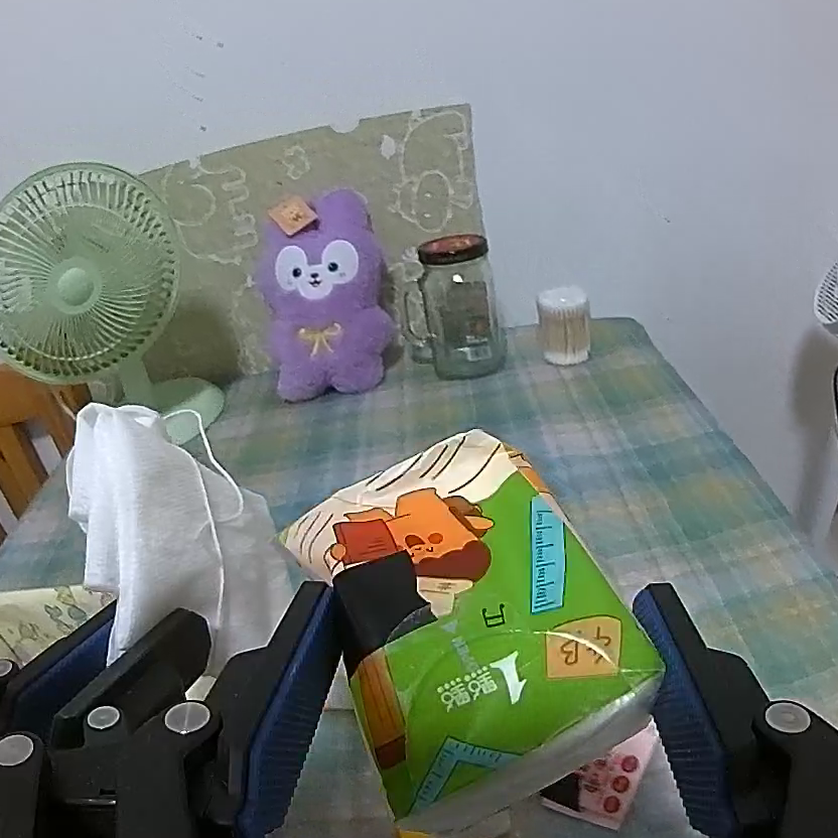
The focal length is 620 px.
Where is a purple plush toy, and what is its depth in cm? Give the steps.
Location: (331, 329)
Opposite edges: (268, 304), (380, 285)
Apparent size = √((380 - 268)² + (304 - 285)²) = 114 px
True size ≈ 12.3 cm
Depth = focal length × true size / apparent size = 620 × 12.3 / 114 = 66.9 cm
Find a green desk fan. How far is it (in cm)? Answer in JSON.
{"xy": [75, 261], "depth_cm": 45.1}
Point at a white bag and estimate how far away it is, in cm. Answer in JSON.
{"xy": [175, 534], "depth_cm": 13.7}
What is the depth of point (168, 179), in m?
0.609
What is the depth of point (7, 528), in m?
0.806
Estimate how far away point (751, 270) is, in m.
0.751
